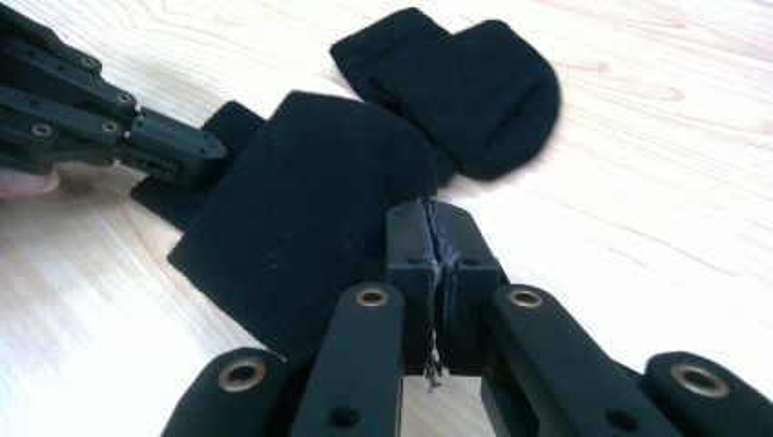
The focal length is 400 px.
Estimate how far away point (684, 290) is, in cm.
15.9
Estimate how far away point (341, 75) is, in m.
0.239
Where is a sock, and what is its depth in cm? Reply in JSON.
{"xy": [172, 201], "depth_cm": 19.0}
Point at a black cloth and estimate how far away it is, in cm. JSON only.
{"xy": [283, 237], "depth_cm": 13.8}
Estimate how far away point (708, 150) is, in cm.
19.4
